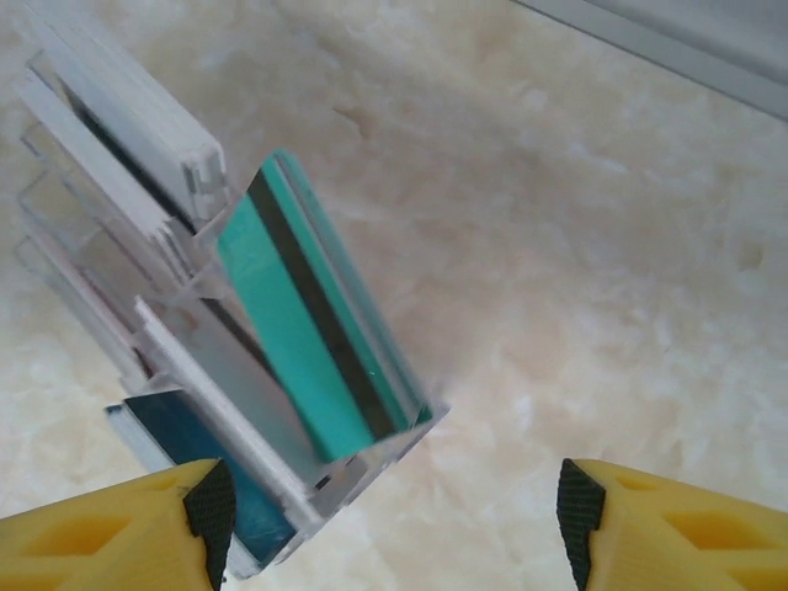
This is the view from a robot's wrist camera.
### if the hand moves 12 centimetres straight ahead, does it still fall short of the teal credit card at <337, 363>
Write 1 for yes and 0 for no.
0

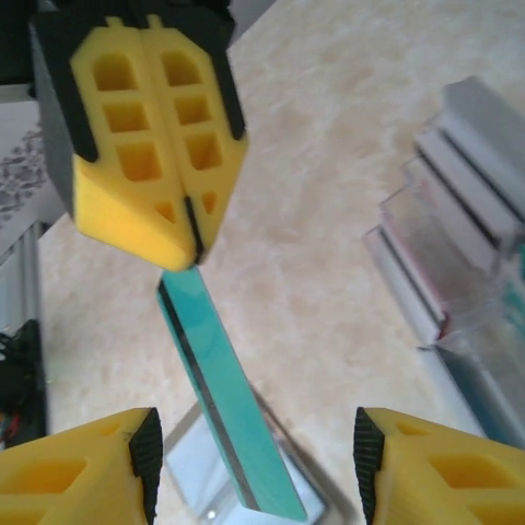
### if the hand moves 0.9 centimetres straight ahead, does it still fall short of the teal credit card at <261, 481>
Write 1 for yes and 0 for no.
1

